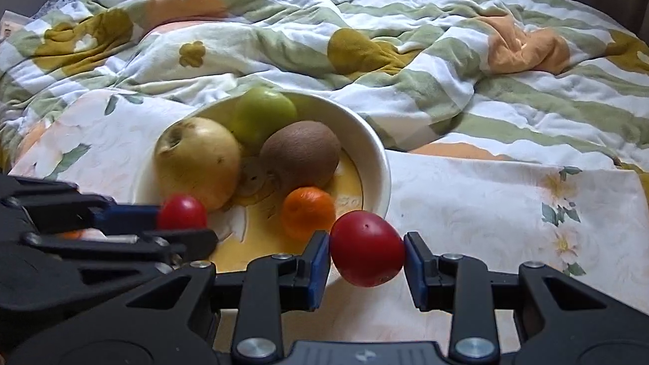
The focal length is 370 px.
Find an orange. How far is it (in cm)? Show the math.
Pixel: (307, 208)
Endpoints: (281, 223), (333, 200)
Size in the image = sqrt((333 - 281)**2 + (223 - 200)**2) = 57 px
Physical size ~ 3.7 cm
Distance = focal length * physical size / size in the image = 370 * 3.7 / 57 = 24.0 cm
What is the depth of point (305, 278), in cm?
9.7
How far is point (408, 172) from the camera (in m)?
0.31
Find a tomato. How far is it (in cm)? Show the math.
Pixel: (365, 247)
Endpoints: (343, 214), (386, 281)
Size in the image = sqrt((386 - 343)**2 + (281 - 214)**2) = 80 px
Physical size ~ 2.9 cm
Distance = focal length * physical size / size in the image = 370 * 2.9 / 80 = 13.4 cm
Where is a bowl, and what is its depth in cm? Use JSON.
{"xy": [360, 141], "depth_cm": 28.9}
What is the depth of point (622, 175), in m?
0.28
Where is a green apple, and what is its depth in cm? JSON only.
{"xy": [263, 109], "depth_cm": 28.0}
